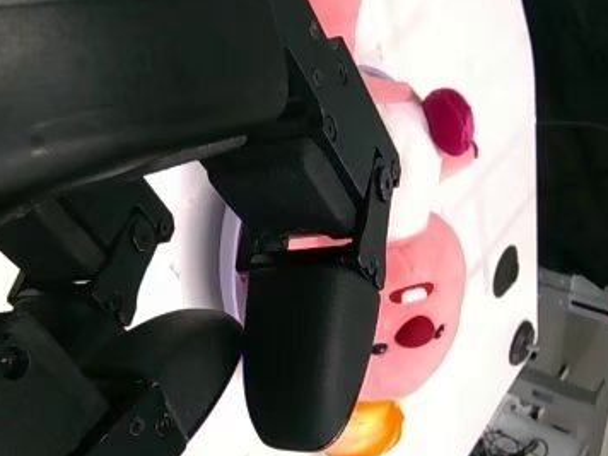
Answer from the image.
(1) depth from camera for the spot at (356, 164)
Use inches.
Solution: 5.5 in
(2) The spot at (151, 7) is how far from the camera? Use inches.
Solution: 3.1 in
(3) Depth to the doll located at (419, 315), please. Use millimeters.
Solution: 344 mm
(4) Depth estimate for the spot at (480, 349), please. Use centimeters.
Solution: 71.9 cm
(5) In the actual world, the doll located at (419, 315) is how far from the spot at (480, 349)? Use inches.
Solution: 16.0 in
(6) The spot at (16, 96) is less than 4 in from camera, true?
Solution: yes
